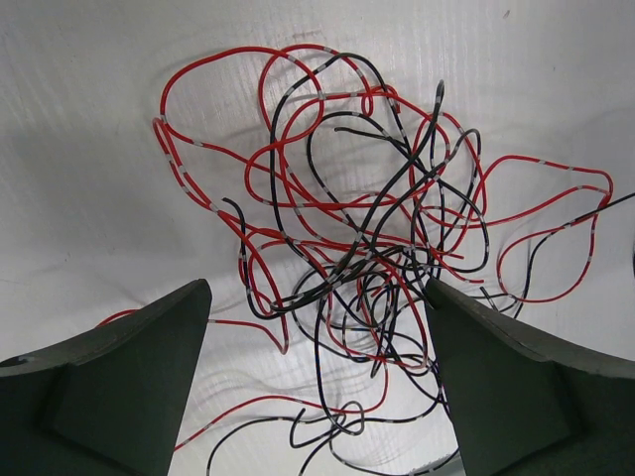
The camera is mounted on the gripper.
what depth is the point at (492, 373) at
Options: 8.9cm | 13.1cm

8.9cm

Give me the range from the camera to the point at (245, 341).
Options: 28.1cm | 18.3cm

18.3cm

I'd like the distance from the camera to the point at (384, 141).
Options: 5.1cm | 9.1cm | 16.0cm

16.0cm

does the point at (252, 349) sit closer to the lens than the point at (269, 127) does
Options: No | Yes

No

